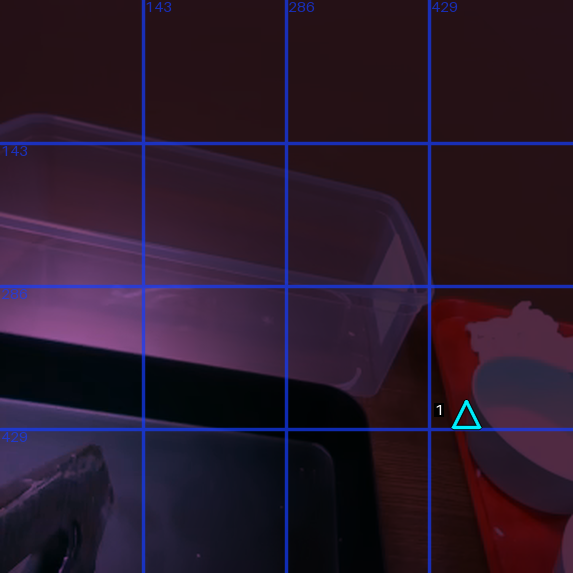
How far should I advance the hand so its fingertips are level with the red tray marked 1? 20.7 centimetres
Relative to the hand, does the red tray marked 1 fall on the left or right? right
